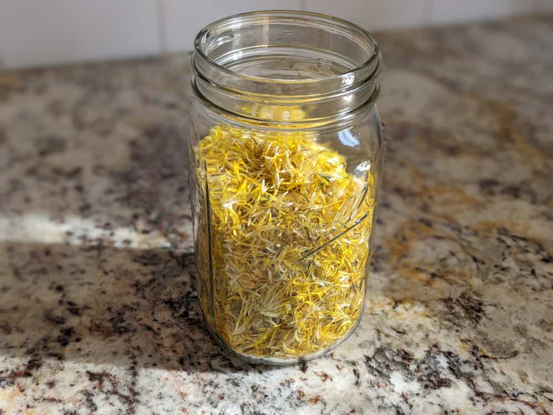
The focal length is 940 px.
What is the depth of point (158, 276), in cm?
52.2
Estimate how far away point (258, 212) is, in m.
0.417
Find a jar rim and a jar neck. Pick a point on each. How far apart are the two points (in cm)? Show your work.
Jar rim: pixel (297, 15), depth: about 45.5 cm
Jar neck: pixel (286, 66), depth: about 46.6 cm
Gap in the image plane: about 2.4 cm
Depth gap = 46.6 - 45.5 = 1.1 cm
Distance = sqrt(gap in the image plane^2 + depth gap^2) = sqrt(2.4^2 + 1.1^2) = 2.6 cm
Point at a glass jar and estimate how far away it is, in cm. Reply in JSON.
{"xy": [283, 180], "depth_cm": 41.7}
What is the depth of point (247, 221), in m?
0.420
